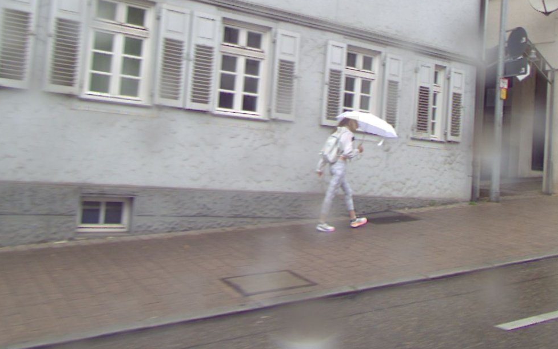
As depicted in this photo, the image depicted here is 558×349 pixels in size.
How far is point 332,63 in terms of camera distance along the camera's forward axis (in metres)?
9.33

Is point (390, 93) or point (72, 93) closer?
point (72, 93)

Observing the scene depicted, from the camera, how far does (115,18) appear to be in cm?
750

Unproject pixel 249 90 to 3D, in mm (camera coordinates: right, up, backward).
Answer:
(-465, 1273, -8724)

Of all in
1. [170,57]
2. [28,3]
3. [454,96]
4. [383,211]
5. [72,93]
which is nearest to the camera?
[28,3]

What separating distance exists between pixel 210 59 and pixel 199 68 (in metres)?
0.22

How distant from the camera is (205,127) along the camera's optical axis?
8.23 meters

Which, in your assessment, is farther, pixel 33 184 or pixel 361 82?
pixel 361 82

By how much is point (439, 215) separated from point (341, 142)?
3782 millimetres

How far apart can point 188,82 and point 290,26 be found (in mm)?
2038

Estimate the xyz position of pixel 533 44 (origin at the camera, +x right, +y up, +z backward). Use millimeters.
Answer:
(6231, 3070, -13701)

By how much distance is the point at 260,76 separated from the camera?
28.9 ft

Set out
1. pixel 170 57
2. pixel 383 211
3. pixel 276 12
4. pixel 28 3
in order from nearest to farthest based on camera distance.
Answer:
pixel 28 3, pixel 170 57, pixel 276 12, pixel 383 211

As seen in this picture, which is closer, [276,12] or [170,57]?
[170,57]

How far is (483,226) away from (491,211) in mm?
1298

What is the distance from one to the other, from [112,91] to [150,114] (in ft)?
1.89

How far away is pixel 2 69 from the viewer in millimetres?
6632

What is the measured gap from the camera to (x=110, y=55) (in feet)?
24.6

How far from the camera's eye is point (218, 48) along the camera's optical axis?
839cm

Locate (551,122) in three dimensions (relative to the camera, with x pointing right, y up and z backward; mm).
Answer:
(6444, 1190, -13377)

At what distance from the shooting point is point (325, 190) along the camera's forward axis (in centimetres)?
830

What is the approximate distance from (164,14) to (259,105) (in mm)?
2055

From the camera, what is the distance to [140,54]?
7.74m
